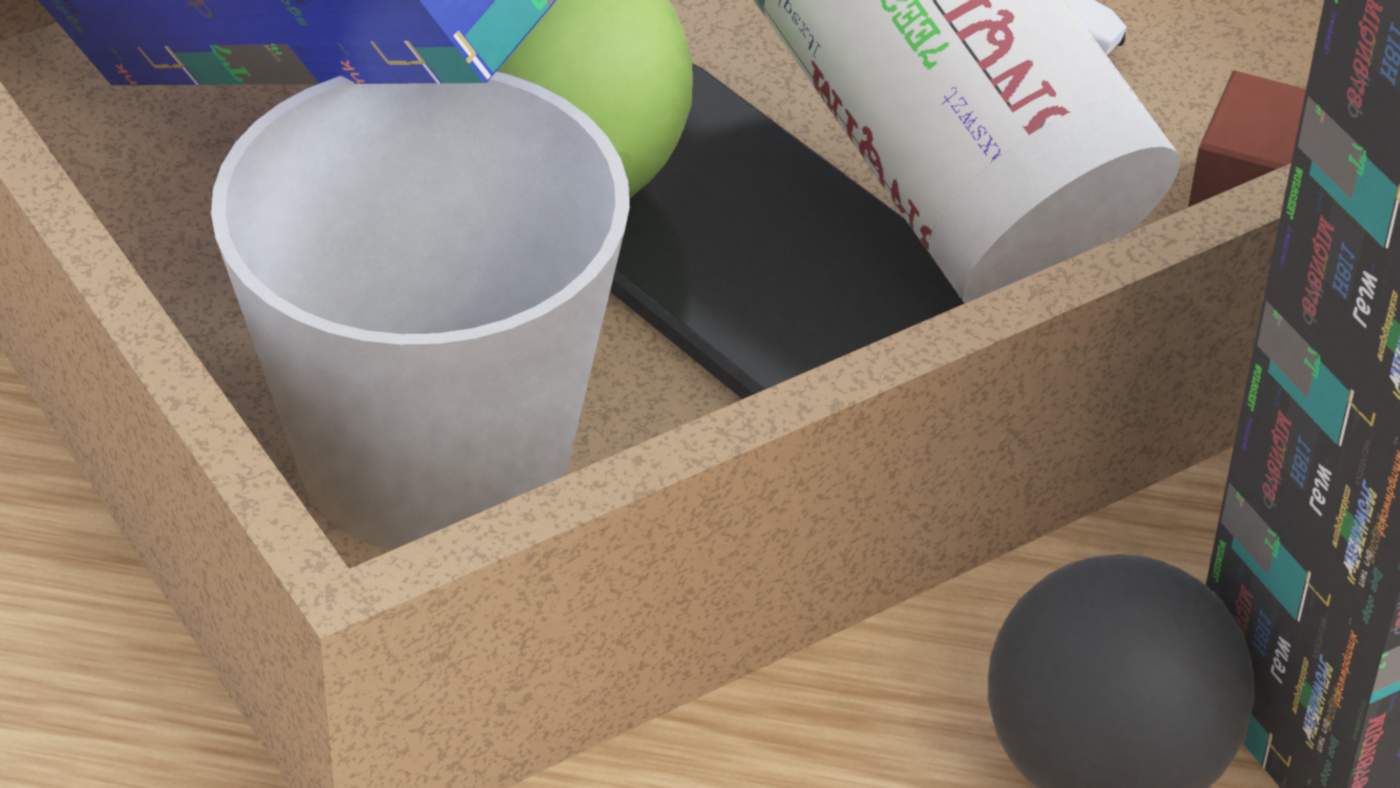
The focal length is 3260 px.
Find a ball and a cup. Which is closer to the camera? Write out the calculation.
Ball: at (1120, 678), depth: about 67.1 cm
Cup: at (423, 257), depth: about 77.7 cm
Compare the depths: 67.1 < 77.7
Closer: ball
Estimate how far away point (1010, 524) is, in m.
0.755
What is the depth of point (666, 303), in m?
0.802
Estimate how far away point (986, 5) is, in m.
0.771
